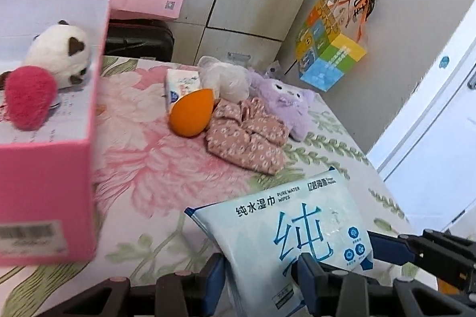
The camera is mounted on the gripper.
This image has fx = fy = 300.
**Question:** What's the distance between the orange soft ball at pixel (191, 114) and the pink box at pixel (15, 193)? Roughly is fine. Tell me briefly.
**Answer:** Roughly 8 inches in a straight line.

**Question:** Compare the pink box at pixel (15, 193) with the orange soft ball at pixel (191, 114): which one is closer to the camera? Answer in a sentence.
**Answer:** The pink box is in front.

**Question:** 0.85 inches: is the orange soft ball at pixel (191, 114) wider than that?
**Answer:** Yes

